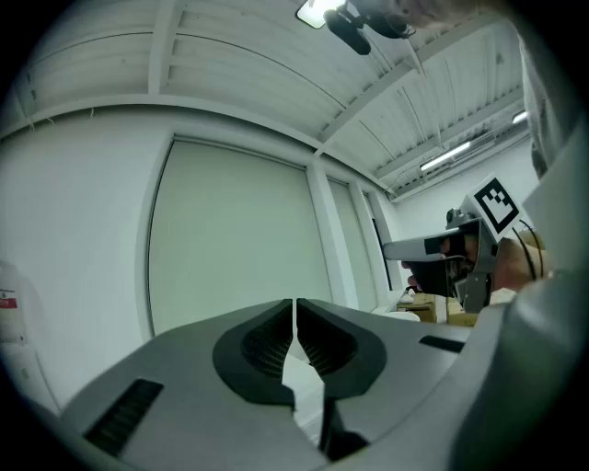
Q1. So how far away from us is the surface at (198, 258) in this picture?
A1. ~78.3cm

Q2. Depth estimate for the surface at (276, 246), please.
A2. ~116.0cm

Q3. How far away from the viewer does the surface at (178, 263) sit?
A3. ~69.7cm

